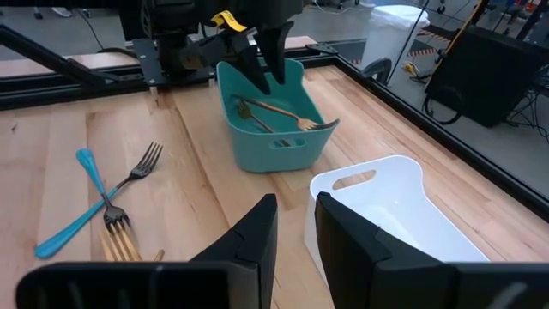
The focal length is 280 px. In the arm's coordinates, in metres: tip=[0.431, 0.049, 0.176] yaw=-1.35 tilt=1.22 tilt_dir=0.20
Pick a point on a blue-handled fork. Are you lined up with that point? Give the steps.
Blue-handled fork: pixel (48, 248)
Going straight down, the gripper lands: below the picture
Error right in the picture ~ -0.218 m
Error up in the picture ~ 0.075 m
Picture right, in the arm's axes = (cos(yaw), sin(yaw)) = (cos(-1.35), sin(-1.35)) = (0.219, -0.976)
Picture up, in the arm's axes = (-sin(yaw), cos(yaw)) = (0.976, 0.219)
Move = error right * picture right + error up * picture up = -0.218 * (0.219, -0.976) + 0.075 * (0.976, 0.219) = (0.025, 0.229) m
New position = tip + move = (0.431, 0.049) + (0.025, 0.229) = (0.456, 0.278) m
Distance to move = sqrt(0.025**2 + 0.229**2) = 0.230 m
Lined up (within 0.02 m)? 0.230 >= 0.02, so no
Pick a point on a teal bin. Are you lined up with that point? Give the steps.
Teal bin: pixel (263, 155)
Going straight down, the gripper lands: below the picture
Error right in the picture ~ -0.011 m
Error up in the picture ~ 0.198 m
Picture right, in the arm's axes = (cos(yaw), sin(yaw)) = (cos(-1.35), sin(-1.35)) = (0.219, -0.976)
Picture up, in the arm's axes = (-sin(yaw), cos(yaw)) = (0.976, 0.219)
Move = error right * picture right + error up * picture up = -0.011 * (0.219, -0.976) + 0.198 * (0.976, 0.219) = (0.191, 0.054) m
New position = tip + move = (0.431, 0.049) + (0.191, 0.054) = (0.622, 0.103) m
Distance to move = sqrt(0.191**2 + 0.054**2) = 0.198 m
Lined up (within 0.02 m)? 0.198 >= 0.02, so no
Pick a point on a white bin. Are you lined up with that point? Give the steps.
White bin: pixel (388, 198)
Going straight down, the gripper lands: below the picture
Error right in the picture ~ 0.145 m
Error up in the picture ~ 0.156 m
Picture right, in the arm's axes = (cos(yaw), sin(yaw)) = (cos(-1.35), sin(-1.35)) = (0.219, -0.976)
Picture up, in the arm's axes = (-sin(yaw), cos(yaw)) = (0.976, 0.219)
Move = error right * picture right + error up * picture up = 0.145 * (0.219, -0.976) + 0.156 * (0.976, 0.219) = (0.184, -0.107) m
New position = tip + move = (0.431, 0.049) + (0.184, -0.107) = (0.615, -0.058) m
Distance to move = sqrt(0.184**2 + (-0.107)**2) = 0.213 m
Lined up (within 0.02 m)? 0.213 >= 0.02, so no
